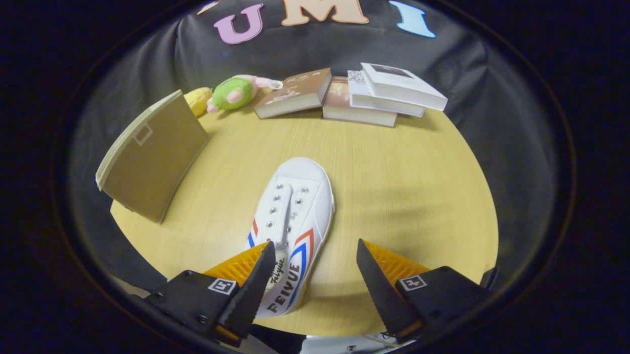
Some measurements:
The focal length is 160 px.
**Question:** Does point (x=305, y=257) lie farther from the camera than point (x=414, y=133)? Return JSON.
**Answer:** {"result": false}

**Question:** So which is further, point (x=233, y=248) or point (x=264, y=152)? Return JSON.
**Answer:** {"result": "point (x=264, y=152)"}

**Question:** Is point (x=425, y=212) at a shallower depth than point (x=337, y=304)? Return JSON.
**Answer:** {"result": false}

**Question:** Estimate how far from the lens point (x=382, y=129) is. (Unit: mm) Return JSON.
**Answer:** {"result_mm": 318}

**Question:** what is distance between point (x=337, y=304) and point (x=305, y=257)
(Unit: mm) Return JSON.
**Answer:** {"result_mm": 99}

